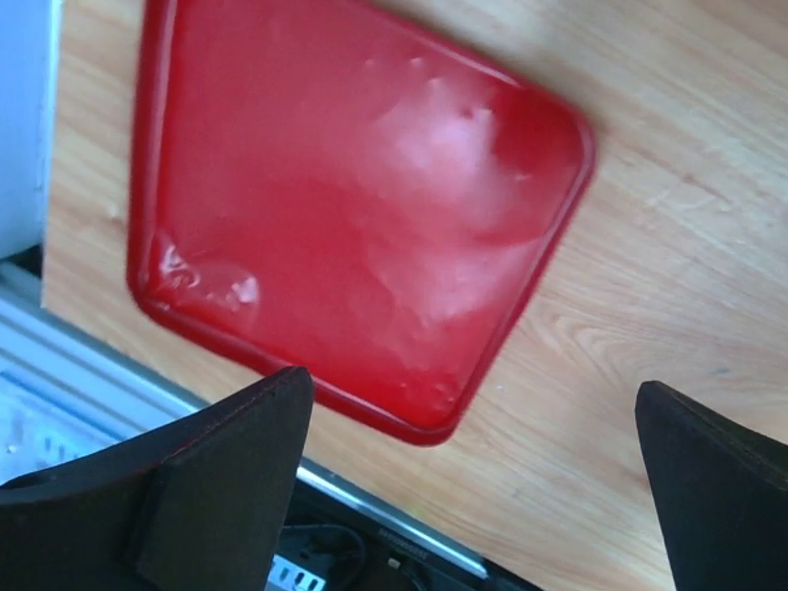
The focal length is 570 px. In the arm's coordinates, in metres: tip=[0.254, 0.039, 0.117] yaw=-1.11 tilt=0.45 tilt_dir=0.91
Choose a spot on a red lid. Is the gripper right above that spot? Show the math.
Red lid: at (359, 176)
Where the gripper would land: (527, 251)
Offset right in the image ≈ -0.075 m
Offset up in the image ≈ 0.027 m
Image right, in the arm's axes = (cos(yaw), sin(yaw)) = (cos(-1.11), sin(-1.11)) = (0.445, -0.896)
Image up, in the arm's axes = (-sin(yaw), cos(yaw)) = (0.896, 0.445)
Move = offset right · image right + offset up · image up = -0.075 · (0.445, -0.896) + 0.027 · (0.896, 0.445) = (-0.009, 0.079) m
New position = tip + move = (0.254, 0.039) + (-0.009, 0.079) = (0.245, 0.118) m
Length of the move = √((-0.009)² + 0.079²) = 0.080 m
Lined up (within 0.02 m)? 0.080 ≥ 0.02, so no
